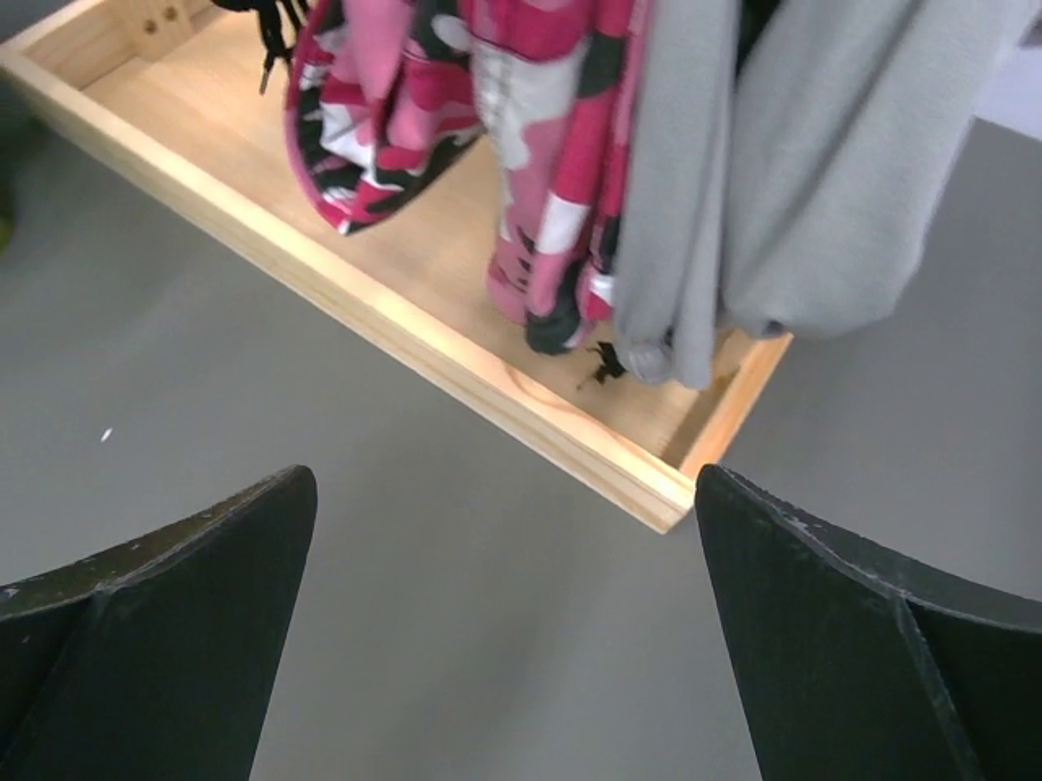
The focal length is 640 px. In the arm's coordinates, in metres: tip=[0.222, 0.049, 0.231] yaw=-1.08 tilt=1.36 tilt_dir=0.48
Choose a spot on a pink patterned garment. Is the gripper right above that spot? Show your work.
Pink patterned garment: pixel (399, 82)
Where the gripper would land: (485, 625)
Error right in the image: about -0.038 m
Error up in the image: about 0.149 m
Image right, in the arm's axes = (cos(yaw), sin(yaw)) = (cos(-1.08), sin(-1.08)) = (0.471, -0.882)
Image up, in the arm's axes = (-sin(yaw), cos(yaw)) = (0.882, 0.471)
Move = error right * image right + error up * image up = -0.038 * (0.471, -0.882) + 0.149 * (0.882, 0.471) = (0.114, 0.104) m
New position = tip + move = (0.222, 0.049) + (0.114, 0.104) = (0.336, 0.153) m
Length of the move = sqrt(0.114^2 + 0.104^2) = 0.154 m
Lined up (within 0.02 m)? 0.154 >= 0.02, so no
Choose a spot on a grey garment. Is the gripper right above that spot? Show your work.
Grey garment: pixel (668, 261)
Where the gripper would land: (485, 625)
Error right in the image: about 0.055 m
Error up in the image: about 0.088 m
Image right, in the arm's axes = (cos(yaw), sin(yaw)) = (cos(-1.08), sin(-1.08)) = (0.471, -0.882)
Image up, in the arm's axes = (-sin(yaw), cos(yaw)) = (0.882, 0.471)
Move = error right * image right + error up * image up = 0.055 * (0.471, -0.882) + 0.088 * (0.882, 0.471) = (0.104, -0.007) m
New position = tip + move = (0.222, 0.049) + (0.104, -0.007) = (0.326, 0.042) m
Length of the move = sqrt(0.104^2 + (-0.007)^2) = 0.104 m
Lined up (within 0.02 m)? 0.104 >= 0.02, so no
